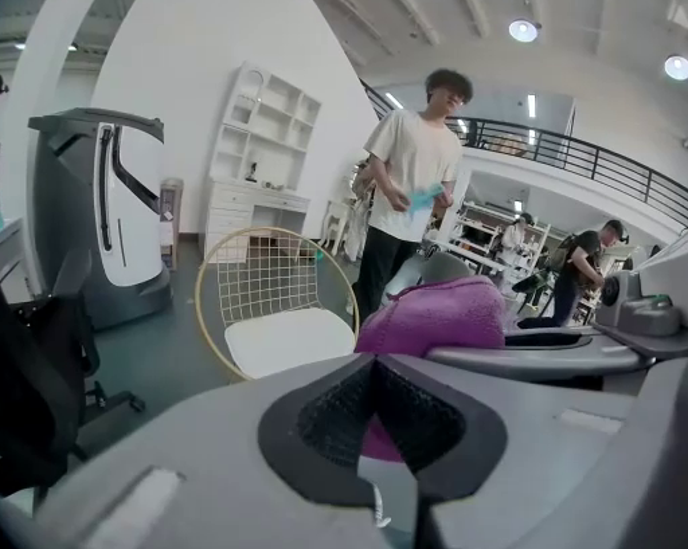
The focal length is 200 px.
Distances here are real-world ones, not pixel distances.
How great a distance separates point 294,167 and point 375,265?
1.92 m

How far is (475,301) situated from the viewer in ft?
0.36

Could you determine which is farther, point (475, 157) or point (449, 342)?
point (475, 157)

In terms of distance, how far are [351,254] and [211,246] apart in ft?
5.78

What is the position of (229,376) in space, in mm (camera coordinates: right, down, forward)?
(-549, 485, 874)

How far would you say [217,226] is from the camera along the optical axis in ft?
5.33

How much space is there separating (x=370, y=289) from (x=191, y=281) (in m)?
1.34

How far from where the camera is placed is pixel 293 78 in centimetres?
170.4

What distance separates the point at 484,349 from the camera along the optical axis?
0.09m

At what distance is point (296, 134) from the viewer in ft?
6.93

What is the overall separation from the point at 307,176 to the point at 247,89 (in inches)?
48.85

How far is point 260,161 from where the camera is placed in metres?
2.02

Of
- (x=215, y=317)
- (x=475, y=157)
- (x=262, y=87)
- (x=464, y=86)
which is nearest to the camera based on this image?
(x=464, y=86)

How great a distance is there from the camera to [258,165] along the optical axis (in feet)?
6.68

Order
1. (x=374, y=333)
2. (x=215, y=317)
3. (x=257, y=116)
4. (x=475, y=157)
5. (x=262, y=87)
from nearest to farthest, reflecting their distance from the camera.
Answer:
(x=374, y=333) → (x=215, y=317) → (x=262, y=87) → (x=257, y=116) → (x=475, y=157)

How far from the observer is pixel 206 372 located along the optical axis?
0.84m

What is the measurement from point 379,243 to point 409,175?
0.41 meters

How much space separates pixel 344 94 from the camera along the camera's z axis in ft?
7.12

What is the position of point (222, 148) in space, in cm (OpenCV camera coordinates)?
(-122.0, -119.5, 165.1)

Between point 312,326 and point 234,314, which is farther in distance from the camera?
point 234,314

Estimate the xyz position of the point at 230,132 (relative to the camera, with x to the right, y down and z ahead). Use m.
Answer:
(-1.149, -1.352, 1.614)

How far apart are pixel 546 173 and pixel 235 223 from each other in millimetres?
4714
